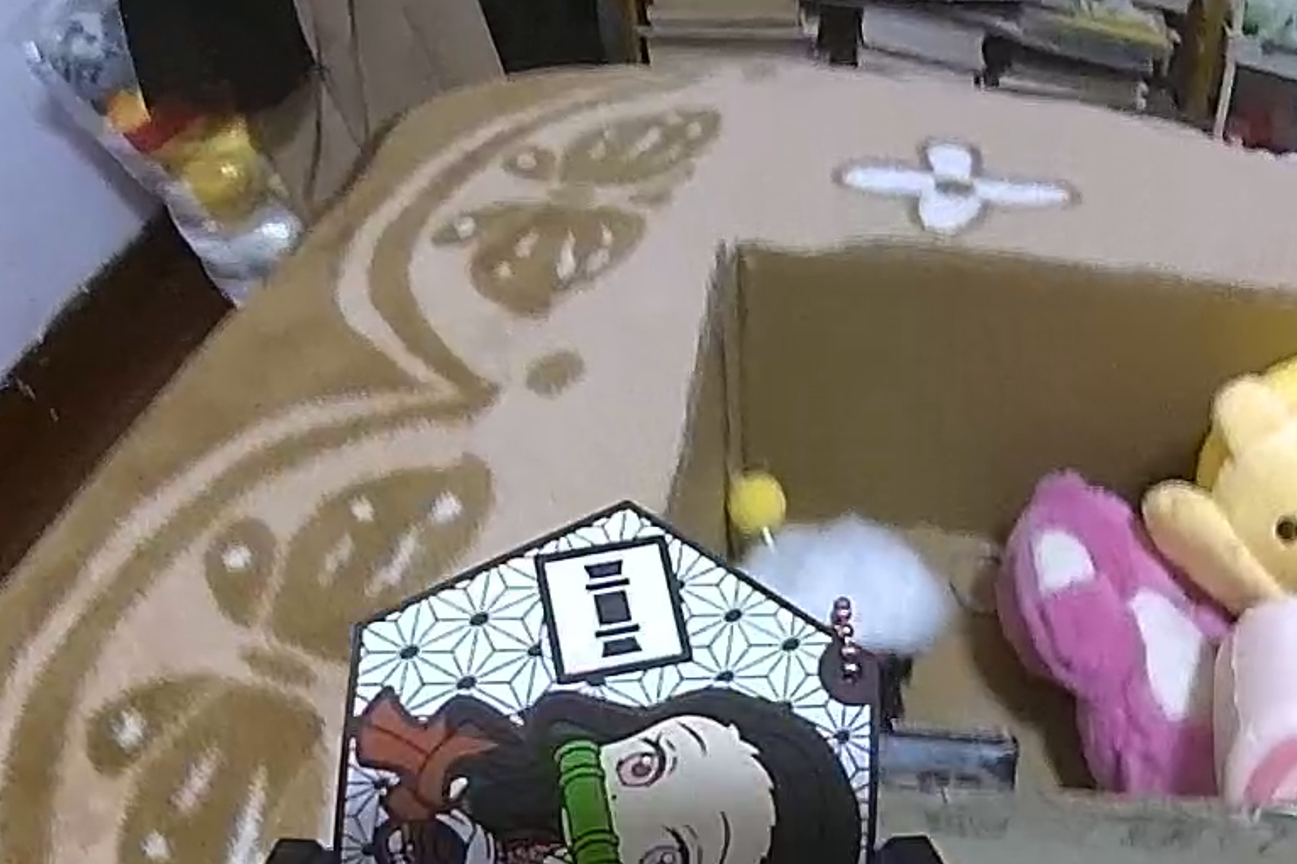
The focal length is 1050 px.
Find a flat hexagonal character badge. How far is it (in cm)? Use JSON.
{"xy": [600, 797], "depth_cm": 11.7}
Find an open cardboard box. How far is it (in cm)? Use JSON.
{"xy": [1277, 846], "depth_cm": 16.6}
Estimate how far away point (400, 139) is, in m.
0.59
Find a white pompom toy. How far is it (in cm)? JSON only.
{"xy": [864, 587], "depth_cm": 26.3}
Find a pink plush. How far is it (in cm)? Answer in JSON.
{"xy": [1103, 636], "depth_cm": 24.1}
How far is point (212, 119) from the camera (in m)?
1.02
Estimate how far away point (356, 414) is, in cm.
41.8
